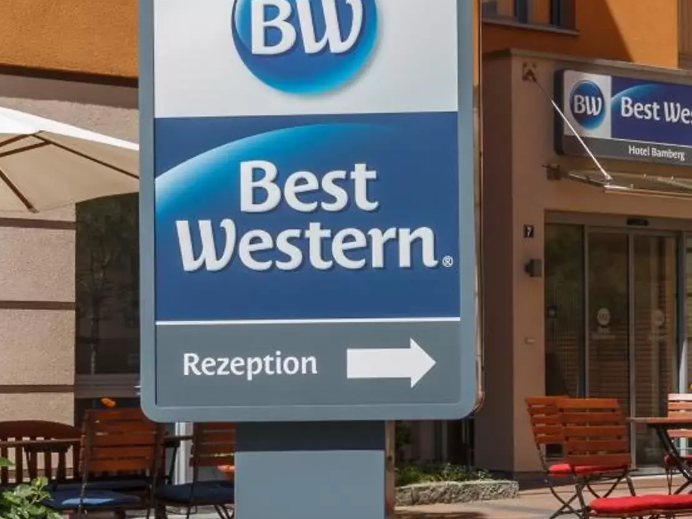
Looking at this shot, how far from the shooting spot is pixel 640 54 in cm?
2088

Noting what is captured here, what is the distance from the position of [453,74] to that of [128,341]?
1002 centimetres

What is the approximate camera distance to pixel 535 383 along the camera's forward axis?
62.0 feet

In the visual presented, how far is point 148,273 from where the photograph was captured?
187 inches

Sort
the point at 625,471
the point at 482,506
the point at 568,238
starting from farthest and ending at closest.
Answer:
the point at 568,238 > the point at 482,506 > the point at 625,471

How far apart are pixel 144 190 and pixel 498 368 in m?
14.1

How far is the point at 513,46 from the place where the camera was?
64.6 feet

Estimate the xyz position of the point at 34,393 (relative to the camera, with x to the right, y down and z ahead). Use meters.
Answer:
(-2.12, 0.91, 13.70)

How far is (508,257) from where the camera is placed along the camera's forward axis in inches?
739

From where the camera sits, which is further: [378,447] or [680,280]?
[680,280]

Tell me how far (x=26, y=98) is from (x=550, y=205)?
22.9 ft

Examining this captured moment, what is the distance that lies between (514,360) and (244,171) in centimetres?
1418

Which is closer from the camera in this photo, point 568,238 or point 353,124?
point 353,124

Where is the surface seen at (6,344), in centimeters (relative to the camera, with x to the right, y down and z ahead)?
(-229, 57, 1356)

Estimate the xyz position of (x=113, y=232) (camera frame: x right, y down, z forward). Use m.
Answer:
(-1.68, -0.20, 14.43)

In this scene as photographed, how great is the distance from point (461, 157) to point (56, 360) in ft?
31.2

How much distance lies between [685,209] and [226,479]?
10420 millimetres

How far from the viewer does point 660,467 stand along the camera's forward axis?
20420mm

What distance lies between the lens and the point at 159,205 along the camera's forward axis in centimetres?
475

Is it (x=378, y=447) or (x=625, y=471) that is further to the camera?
(x=625, y=471)

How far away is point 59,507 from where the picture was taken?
9728 millimetres

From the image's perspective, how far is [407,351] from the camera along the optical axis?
4667mm

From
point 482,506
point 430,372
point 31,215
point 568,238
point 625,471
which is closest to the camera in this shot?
point 430,372
